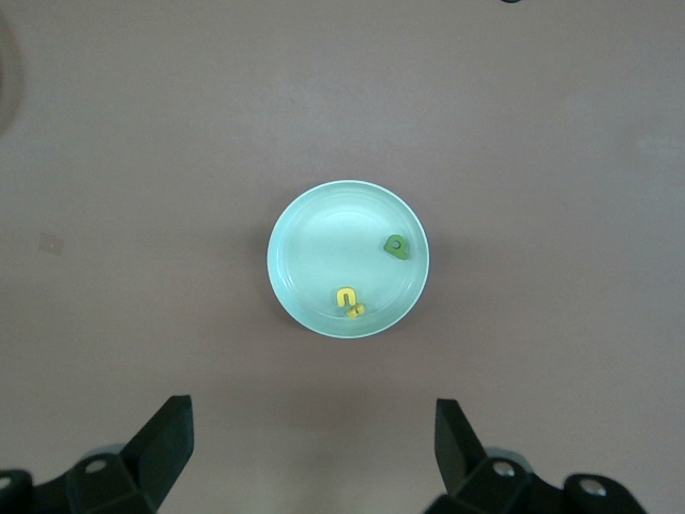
Tell me the along-axis distance from the gripper's tips to the blue plate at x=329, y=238. (Unit: mm) Write numbers in words. Three hundred sixty-five millimetres.
Up or down, in the image from the gripper's camera, to point the fingers at the blue plate? Up.
